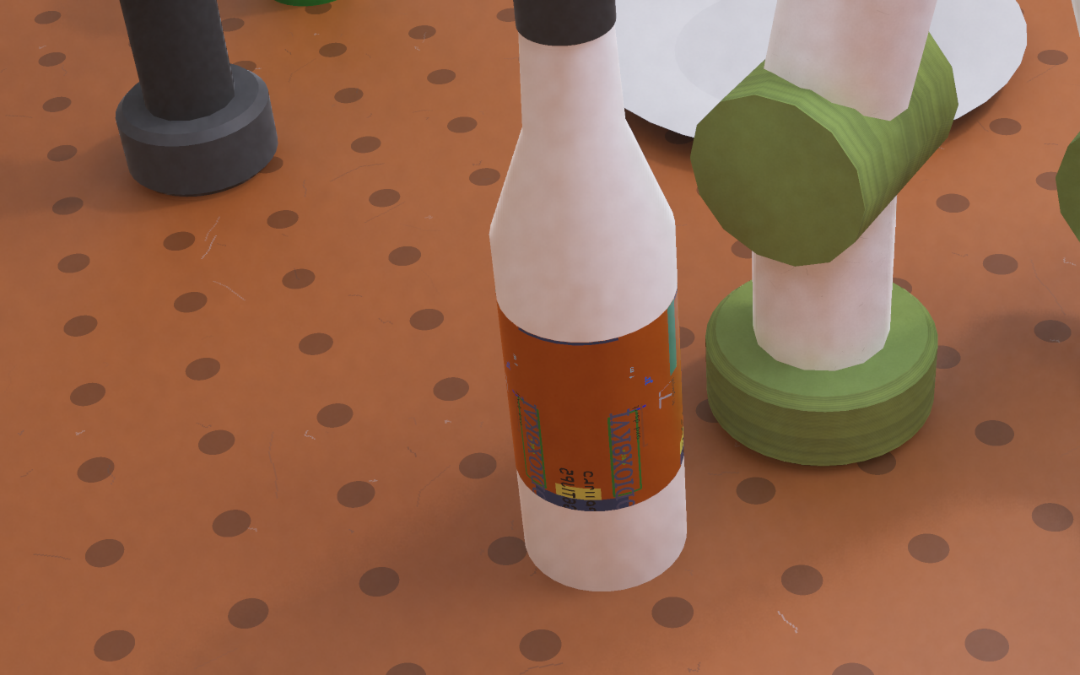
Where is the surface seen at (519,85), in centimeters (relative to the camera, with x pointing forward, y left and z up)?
(93.3, 1.0, 12.6)

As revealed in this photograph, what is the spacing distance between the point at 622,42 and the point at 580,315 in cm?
38.1

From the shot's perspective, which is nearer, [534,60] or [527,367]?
[534,60]

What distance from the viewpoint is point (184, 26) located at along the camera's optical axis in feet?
2.74

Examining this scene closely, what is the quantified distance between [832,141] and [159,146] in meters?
0.37

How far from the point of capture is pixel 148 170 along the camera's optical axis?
34.31 inches

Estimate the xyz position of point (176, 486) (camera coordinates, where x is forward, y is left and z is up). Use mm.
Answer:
(723, 141, -58)

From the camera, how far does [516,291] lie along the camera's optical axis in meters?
0.59

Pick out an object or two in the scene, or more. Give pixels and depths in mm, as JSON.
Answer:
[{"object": "bottle", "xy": [588, 314], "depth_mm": 583}]

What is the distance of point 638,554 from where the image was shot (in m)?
0.65

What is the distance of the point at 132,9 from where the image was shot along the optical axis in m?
0.83

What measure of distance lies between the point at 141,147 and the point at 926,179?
0.36 m

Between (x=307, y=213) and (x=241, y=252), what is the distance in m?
0.04

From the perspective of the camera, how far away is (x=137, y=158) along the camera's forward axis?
2.857ft

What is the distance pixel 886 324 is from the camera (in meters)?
0.70

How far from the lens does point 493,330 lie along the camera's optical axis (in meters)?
0.78

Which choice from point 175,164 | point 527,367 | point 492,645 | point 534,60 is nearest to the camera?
point 534,60

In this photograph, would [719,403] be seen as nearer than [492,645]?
No
